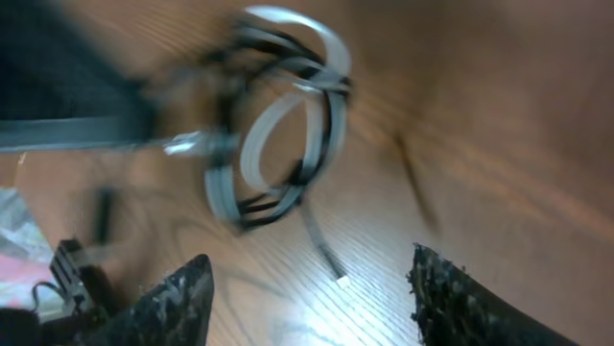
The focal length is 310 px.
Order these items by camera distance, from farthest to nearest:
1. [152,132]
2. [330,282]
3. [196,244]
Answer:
[196,244]
[330,282]
[152,132]

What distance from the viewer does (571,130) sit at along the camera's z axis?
0.743 feet

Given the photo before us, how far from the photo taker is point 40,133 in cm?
9.6

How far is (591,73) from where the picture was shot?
0.739ft

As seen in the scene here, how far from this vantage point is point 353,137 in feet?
1.031

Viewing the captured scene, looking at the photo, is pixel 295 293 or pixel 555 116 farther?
pixel 295 293

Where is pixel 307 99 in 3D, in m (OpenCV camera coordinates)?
(0.004, -0.080, 0.349)

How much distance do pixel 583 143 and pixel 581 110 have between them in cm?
2.5

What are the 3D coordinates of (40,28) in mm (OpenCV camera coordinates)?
(-79, -43, 92)

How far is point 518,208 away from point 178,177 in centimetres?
40.2

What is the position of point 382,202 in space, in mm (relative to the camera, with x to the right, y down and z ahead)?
(73, 29, 291)

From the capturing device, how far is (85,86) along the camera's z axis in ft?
0.316

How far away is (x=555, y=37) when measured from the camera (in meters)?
0.239

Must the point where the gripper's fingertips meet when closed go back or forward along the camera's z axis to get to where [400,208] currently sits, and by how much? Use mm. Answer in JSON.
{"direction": "forward", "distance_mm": 187}

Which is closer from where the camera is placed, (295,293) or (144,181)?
(295,293)

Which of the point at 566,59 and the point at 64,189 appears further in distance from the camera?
the point at 64,189

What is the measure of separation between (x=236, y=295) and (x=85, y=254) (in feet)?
1.175

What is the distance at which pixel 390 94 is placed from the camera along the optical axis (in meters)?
0.300

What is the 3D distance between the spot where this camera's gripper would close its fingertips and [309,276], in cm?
23.6

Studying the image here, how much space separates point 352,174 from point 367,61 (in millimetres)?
117

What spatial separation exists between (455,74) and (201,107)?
0.322 meters

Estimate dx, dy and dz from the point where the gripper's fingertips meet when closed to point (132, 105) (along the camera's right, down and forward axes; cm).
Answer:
(-5.5, -5.6, 0.5)

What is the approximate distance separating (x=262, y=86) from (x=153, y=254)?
11.41 inches

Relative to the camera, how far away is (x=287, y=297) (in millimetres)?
329

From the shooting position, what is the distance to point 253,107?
1.278 ft

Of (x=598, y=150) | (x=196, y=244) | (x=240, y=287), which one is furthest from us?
(x=196, y=244)

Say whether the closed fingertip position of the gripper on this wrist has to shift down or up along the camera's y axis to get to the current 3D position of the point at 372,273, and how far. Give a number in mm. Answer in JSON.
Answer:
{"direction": "down", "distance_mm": 59}
